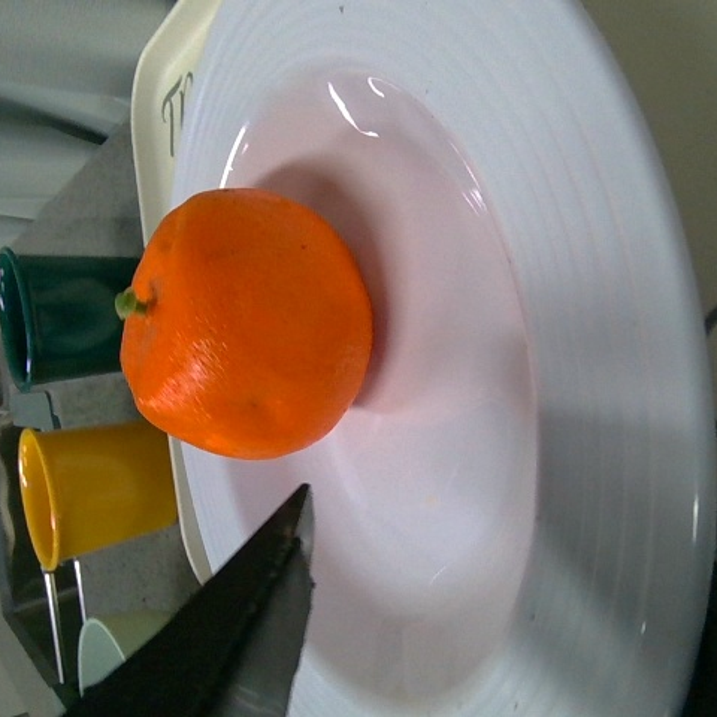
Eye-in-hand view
- In standard image coordinates, is the x value of the orange at (244, 305) greater than half the image width?
1) yes
2) no
- 2
- Cutting the print down the middle and keeping only the right piece, would you still have most of the plate at (513, 478)?
1) no
2) yes
- 2
- If the orange at (244, 305) gets towed away from the middle of the image, which side goes last, left or right?
1) left
2) right
- 2
